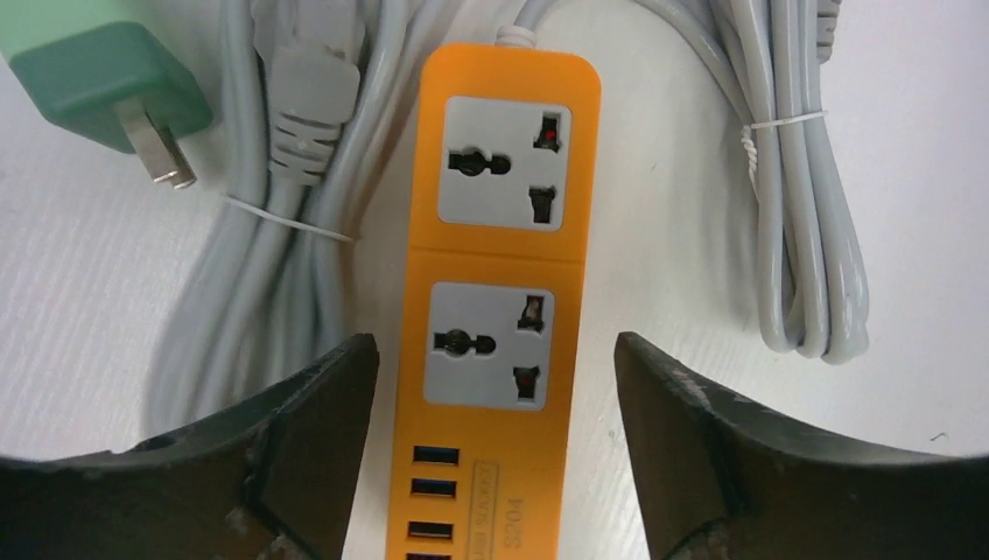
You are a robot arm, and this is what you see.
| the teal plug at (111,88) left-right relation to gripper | Left. |
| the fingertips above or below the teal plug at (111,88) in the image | Below. |
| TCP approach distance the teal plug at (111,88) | 19 millimetres. |
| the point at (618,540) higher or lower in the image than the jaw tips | Lower. |
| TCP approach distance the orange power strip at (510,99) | 25 millimetres. |
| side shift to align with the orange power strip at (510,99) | Right 4 millimetres. |
